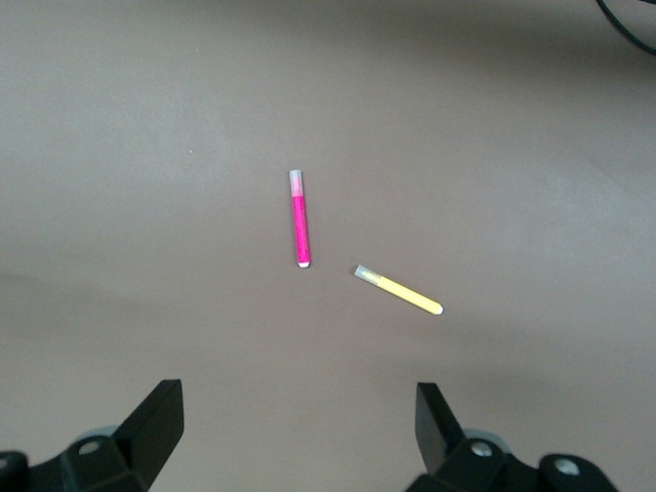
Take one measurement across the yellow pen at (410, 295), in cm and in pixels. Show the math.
Real size ≈ 13.5 cm
Edges: (355, 269), (442, 311)
Apparent size = √((442 - 355)² + (311 - 269)²) = 97 px
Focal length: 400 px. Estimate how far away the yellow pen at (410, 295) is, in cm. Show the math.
Distance from the camera = focal length · real size / apparent size = 400 · 13.5 / 97 = 55.7 cm
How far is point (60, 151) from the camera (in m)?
0.553
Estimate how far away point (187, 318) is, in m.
0.569
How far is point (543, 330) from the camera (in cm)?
55.9
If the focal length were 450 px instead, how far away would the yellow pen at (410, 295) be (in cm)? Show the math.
Distance from the camera = focal length · real size / apparent size = 450 · 13.5 / 97 = 62.6 cm
